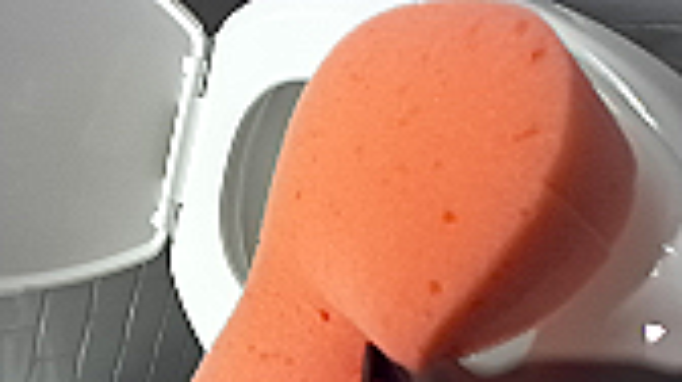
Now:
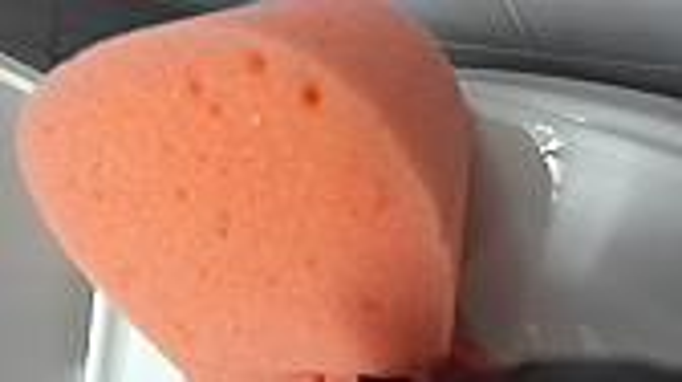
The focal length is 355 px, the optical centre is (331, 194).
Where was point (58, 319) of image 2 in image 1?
[161, 141]
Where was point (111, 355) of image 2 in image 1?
[188, 166]
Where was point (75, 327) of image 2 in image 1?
[169, 149]
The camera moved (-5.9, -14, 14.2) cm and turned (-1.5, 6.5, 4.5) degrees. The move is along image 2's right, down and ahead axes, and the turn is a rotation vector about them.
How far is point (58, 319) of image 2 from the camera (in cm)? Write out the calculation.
In image 1: (161, 141)
Lens distortion: small
With the camera's turn undone = (161, 141) rotated by (1.5, -6.5, -4.5) degrees = (103, 144)
Disparity in y = 144 − 319 = -175 px
Pixels from centre = 144 − 194 = -50 px
Depth = (focal length × move down − pixels from centre × move ahead) / disparity = (355 × (-14) − (-50) × 14.2) / (-175) = (-4970 − (-710)) / (-175) = -4260 / (-175) = 24.3 cm
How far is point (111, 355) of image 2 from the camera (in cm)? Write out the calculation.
In image 1: (188, 166)
Lens distortion: small
With the camera's turn undone = (188, 166) rotated by (1.5, -6.5, -4.5) degrees = (136, 168)
Disparity in y = 168 − 355 = -187 px
Pixels from centre = 168 − 194 = -26 px
Depth = (focal length × move down − pixels from centre × move ahead) / disparity = (355 × (-14) − (-26) × 14.2) / (-187) = (-4970 − (-369.2)) / (-187) = -4600.8 / (-187) = 24.6 cm
